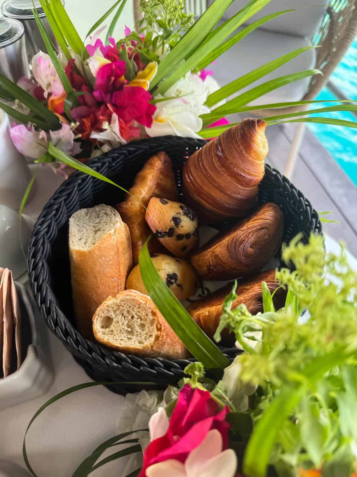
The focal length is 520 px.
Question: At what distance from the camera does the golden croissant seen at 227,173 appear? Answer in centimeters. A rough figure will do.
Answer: Relative to the camera, the golden croissant seen at 227,173 sits at a depth of 45 cm.

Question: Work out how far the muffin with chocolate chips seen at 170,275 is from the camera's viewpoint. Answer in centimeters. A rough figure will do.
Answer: Measured from the camera, the muffin with chocolate chips seen at 170,275 is 44 cm away.

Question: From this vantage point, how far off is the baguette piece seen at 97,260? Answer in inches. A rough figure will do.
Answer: From where the picture was taken, the baguette piece seen at 97,260 is about 16 in away.

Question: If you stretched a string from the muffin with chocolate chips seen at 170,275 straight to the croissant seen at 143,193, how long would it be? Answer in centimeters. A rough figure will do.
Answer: Measured in 3D, the distance from the muffin with chocolate chips seen at 170,275 to the croissant seen at 143,193 is 8 cm.

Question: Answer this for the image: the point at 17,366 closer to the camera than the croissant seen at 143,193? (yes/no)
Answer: Yes.

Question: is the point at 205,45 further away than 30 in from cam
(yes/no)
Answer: No.

